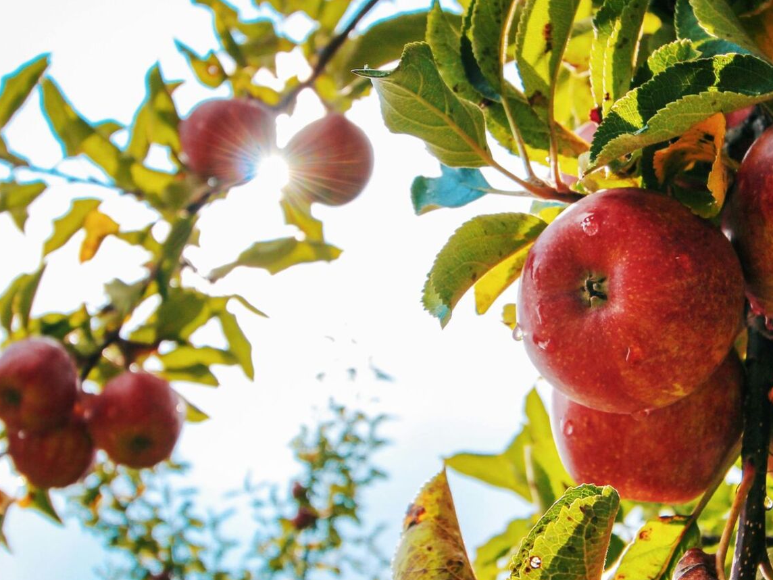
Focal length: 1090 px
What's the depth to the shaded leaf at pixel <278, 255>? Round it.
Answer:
30 in
